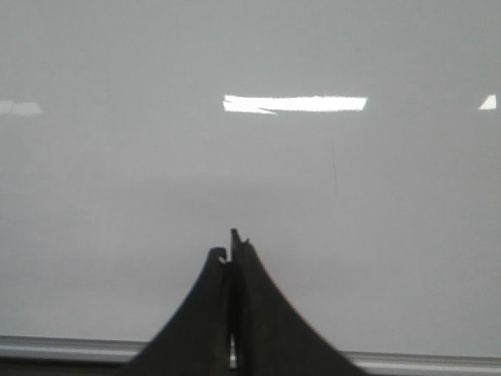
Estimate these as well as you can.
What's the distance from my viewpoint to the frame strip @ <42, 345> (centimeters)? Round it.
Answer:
approximately 37 cm
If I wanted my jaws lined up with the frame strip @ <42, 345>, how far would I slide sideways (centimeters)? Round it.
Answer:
left by 17 cm
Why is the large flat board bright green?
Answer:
It isn't green; it's whitish grey.
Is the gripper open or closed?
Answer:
Closed
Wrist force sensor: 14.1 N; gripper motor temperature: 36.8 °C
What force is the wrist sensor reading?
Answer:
The wrist force sensor reads 14.1 N.
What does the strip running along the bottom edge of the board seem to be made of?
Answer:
It seems to be made of shiny metal.
